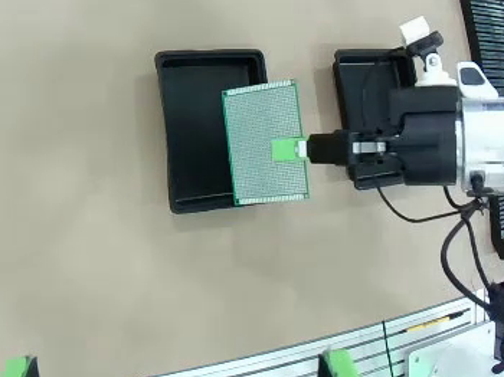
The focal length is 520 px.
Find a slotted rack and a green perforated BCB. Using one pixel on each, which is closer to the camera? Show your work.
Slotted rack: at (503, 25), depth: about 74.4 cm
Green perforated BCB: at (264, 141), depth: about 51.3 cm
Compare the depths: 51.3 < 74.4
Closer to the camera: green perforated BCB
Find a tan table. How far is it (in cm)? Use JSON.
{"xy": [7, 141], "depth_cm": 57.2}
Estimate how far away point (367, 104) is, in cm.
69.4
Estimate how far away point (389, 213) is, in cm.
70.8
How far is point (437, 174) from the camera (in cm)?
41.5
